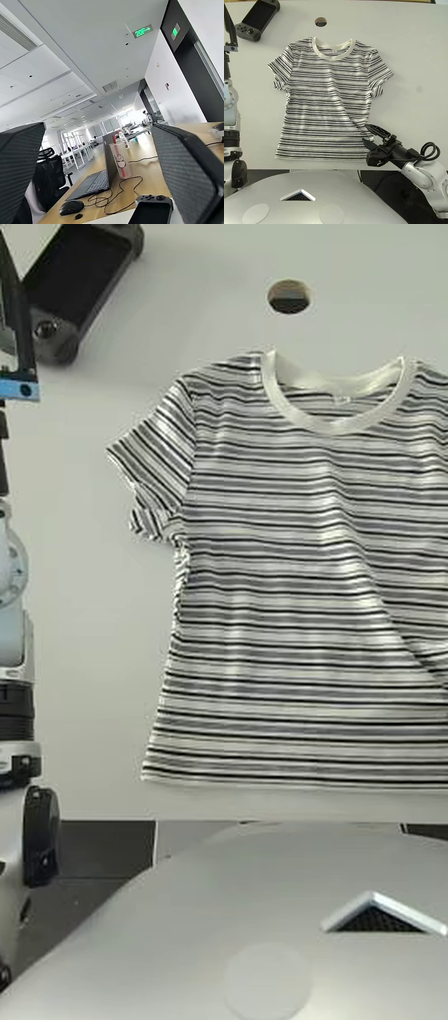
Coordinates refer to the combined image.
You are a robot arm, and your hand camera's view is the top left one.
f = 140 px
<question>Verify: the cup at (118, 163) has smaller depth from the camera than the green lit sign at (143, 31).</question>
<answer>Yep</answer>
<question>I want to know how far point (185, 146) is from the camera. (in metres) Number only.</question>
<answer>0.06</answer>
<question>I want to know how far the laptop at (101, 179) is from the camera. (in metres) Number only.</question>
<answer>0.76</answer>
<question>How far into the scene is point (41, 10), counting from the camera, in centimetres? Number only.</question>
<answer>160</answer>
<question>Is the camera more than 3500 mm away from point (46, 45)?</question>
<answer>Nope</answer>
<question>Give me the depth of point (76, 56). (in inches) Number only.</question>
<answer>100</answer>
